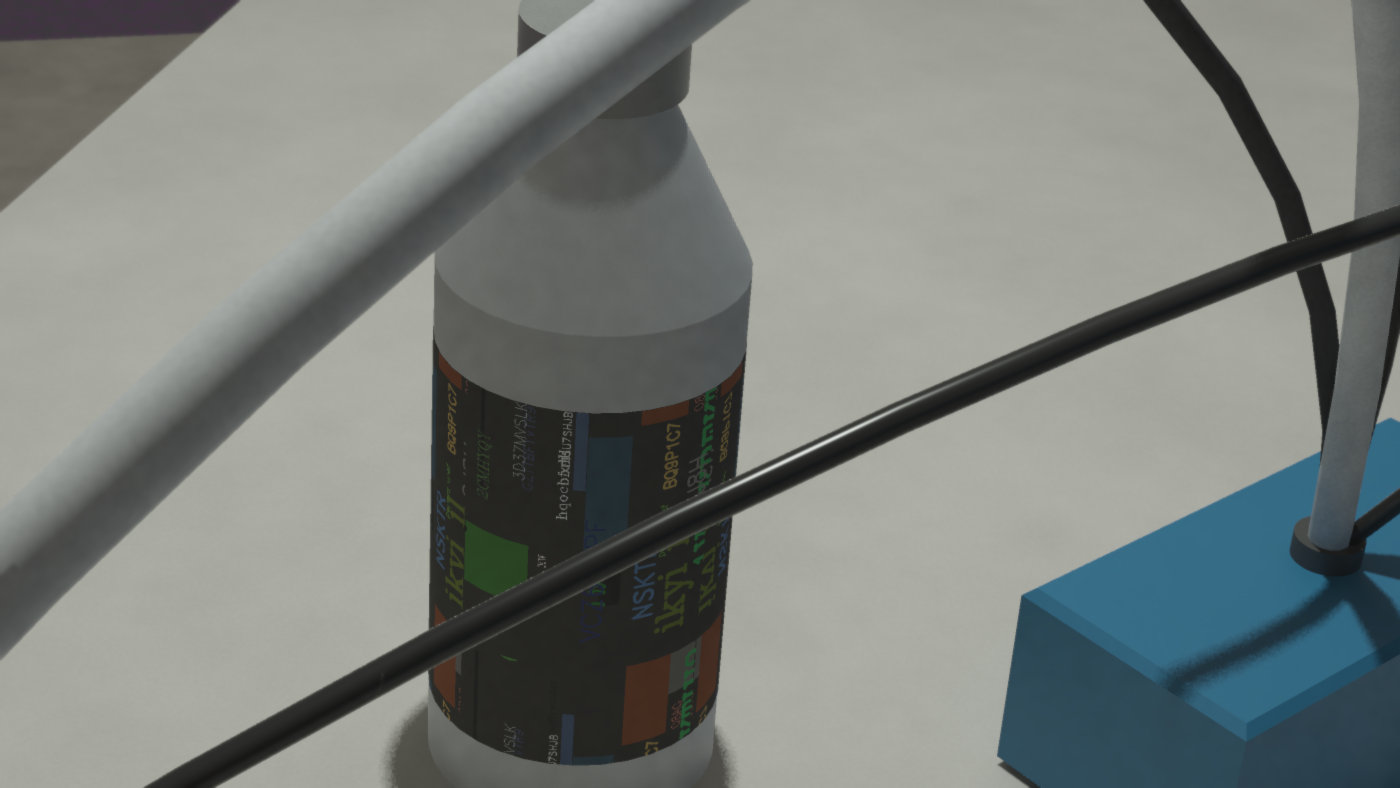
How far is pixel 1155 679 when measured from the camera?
491 millimetres

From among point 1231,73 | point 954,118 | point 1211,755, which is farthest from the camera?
point 954,118

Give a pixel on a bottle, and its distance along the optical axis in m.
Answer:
(587,448), 0.465 m

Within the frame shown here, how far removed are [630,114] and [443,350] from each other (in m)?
0.058

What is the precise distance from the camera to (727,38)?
84.2 cm

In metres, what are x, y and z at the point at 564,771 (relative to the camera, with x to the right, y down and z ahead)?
(-0.026, 0.071, 0.502)

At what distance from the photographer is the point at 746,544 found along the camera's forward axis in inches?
23.45

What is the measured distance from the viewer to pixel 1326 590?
0.517 m

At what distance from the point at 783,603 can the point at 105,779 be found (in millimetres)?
150

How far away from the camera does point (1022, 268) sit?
0.719 meters

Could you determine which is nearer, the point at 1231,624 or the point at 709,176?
the point at 709,176

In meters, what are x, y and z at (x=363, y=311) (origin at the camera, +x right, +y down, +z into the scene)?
(-0.028, -0.007, 0.218)

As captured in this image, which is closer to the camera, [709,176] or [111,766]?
[709,176]

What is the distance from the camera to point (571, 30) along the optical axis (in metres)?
0.230

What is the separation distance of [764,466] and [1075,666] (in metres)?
0.208

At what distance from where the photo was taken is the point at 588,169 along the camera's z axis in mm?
452

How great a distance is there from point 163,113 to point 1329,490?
1.284 feet

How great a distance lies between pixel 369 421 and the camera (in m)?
0.630
